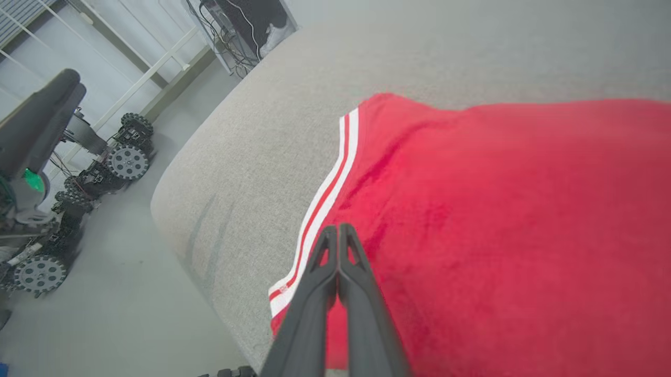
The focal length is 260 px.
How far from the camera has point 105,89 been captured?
168.3 centimetres

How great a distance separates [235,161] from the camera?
332 mm

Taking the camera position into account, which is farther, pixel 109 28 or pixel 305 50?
pixel 109 28

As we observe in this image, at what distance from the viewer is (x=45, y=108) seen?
0.169 metres

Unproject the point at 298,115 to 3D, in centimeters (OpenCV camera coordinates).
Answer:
(-4.4, -11.3, 31.2)

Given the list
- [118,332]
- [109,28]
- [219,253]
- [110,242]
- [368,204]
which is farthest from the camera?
[109,28]

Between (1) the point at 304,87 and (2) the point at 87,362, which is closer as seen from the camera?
(1) the point at 304,87

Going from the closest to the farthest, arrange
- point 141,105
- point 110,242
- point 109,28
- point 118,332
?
point 118,332 < point 110,242 < point 109,28 < point 141,105

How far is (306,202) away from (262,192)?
2.67 inches

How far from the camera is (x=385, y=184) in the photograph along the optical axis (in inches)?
6.59

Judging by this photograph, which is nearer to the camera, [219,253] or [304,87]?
[219,253]

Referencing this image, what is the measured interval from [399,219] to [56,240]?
181.4 centimetres

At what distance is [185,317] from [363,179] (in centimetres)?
80.8

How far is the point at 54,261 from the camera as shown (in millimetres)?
1122

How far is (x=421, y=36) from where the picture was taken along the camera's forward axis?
28.5 cm

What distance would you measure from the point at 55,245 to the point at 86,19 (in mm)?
1377

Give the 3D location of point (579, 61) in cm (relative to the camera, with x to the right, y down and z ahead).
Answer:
(16.8, -10.2, 16.9)

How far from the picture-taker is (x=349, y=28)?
0.410 meters

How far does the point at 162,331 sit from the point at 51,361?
0.651 m

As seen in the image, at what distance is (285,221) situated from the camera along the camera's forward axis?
23.3 cm

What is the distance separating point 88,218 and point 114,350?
3.493 feet

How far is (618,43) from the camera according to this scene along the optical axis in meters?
0.163

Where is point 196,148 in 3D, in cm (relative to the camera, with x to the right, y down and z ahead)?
(-23.6, -10.4, 43.7)
